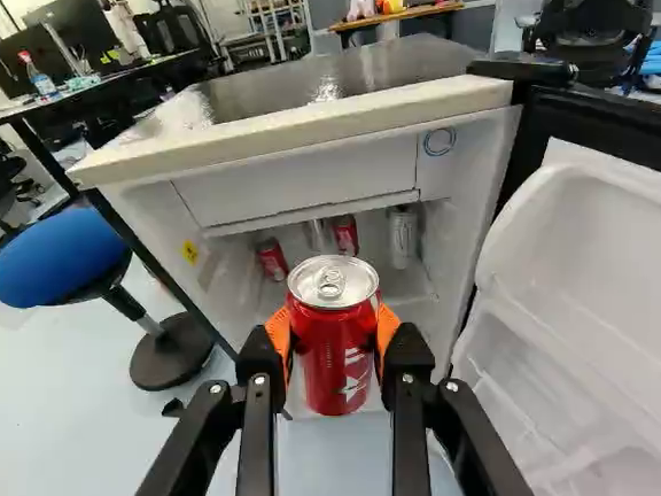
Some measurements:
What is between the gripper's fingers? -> A red can
Find which of the surface at (x=504, y=7) and the silver can at (x=401, y=237) lies farther from the camera. -> surface at (x=504, y=7)
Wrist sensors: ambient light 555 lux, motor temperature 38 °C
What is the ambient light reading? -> The ambient light reading is 555 lux.
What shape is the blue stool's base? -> Round and flat
How far back from the lens is the surface at (x=371, y=63)? (Unit: metres) -> 0.399
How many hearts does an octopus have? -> An octopus has three hearts.
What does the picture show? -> A gripper with orange fingertips holds a red drink can in front of an open mini fridge in a cluttered workspace.
